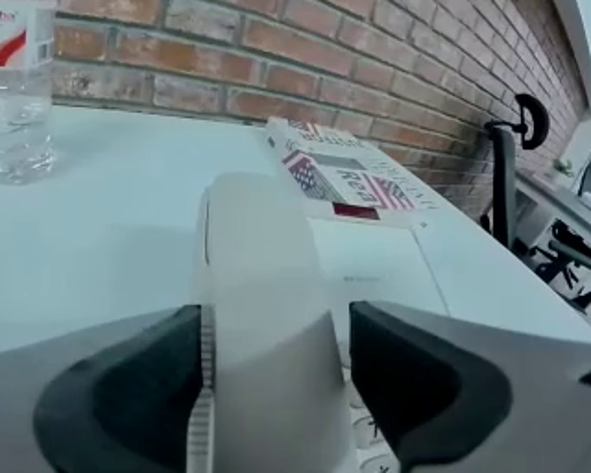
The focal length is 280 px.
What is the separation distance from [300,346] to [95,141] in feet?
1.113

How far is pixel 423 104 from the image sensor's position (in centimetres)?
64.6

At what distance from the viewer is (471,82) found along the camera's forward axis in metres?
0.677

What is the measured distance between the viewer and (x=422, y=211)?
0.344 metres

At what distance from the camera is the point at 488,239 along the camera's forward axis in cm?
42.6

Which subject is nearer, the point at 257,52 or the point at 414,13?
the point at 257,52

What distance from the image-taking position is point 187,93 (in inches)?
15.14

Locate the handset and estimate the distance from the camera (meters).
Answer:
(257,254), 0.094 meters

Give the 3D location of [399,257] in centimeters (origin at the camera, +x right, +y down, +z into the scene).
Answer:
(7.1, 1.6, 19.0)

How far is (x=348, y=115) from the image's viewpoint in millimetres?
561

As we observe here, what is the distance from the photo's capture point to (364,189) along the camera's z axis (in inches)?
12.93

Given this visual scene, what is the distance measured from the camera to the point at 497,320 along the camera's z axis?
270 mm

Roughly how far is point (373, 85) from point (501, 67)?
58.3 cm

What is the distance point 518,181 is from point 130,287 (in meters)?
1.709

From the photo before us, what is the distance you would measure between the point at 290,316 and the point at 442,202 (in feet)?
1.595

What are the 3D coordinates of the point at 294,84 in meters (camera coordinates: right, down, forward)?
(0.001, -0.275, 0.455)

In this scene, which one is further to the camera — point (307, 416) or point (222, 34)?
point (222, 34)

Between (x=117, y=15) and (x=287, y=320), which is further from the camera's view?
(x=117, y=15)
